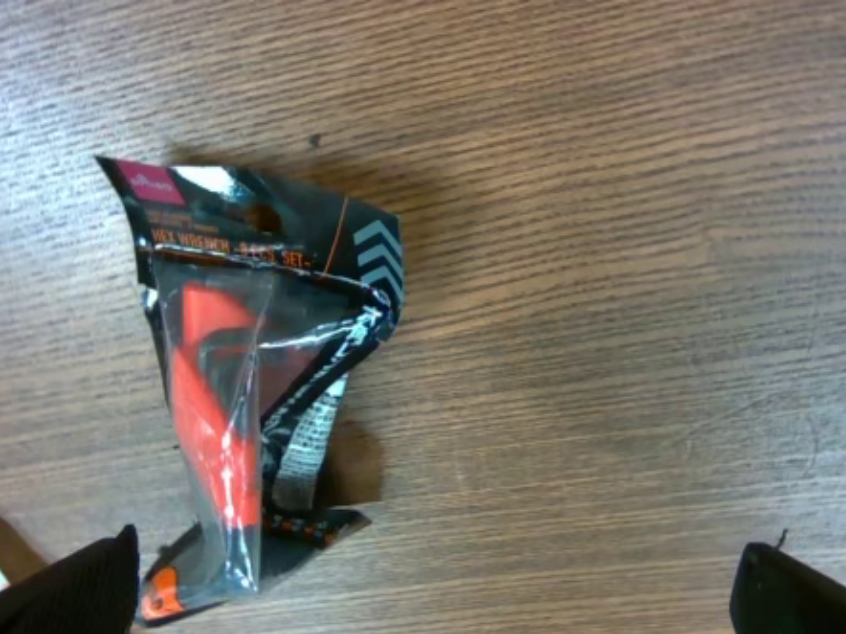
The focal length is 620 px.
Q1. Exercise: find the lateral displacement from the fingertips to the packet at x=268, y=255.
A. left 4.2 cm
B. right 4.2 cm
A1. A. left 4.2 cm

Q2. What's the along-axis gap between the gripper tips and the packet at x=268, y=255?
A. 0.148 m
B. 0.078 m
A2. B. 0.078 m

